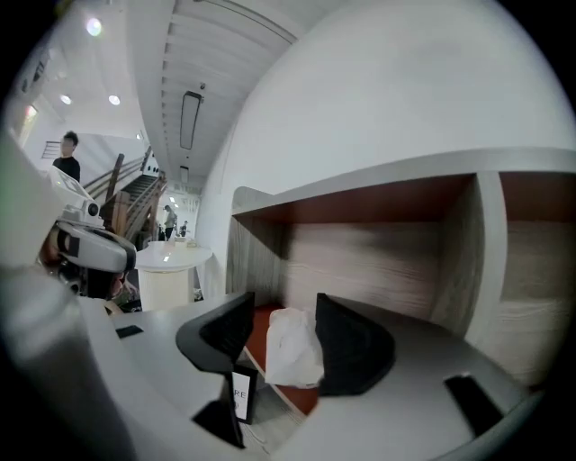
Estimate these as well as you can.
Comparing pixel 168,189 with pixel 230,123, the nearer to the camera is pixel 230,123.
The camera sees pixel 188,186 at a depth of 4164 mm.
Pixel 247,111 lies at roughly 954 mm from the camera.
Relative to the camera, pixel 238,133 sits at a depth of 1033 mm.
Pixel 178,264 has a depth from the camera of 599 mm.
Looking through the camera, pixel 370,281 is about 175 mm away.
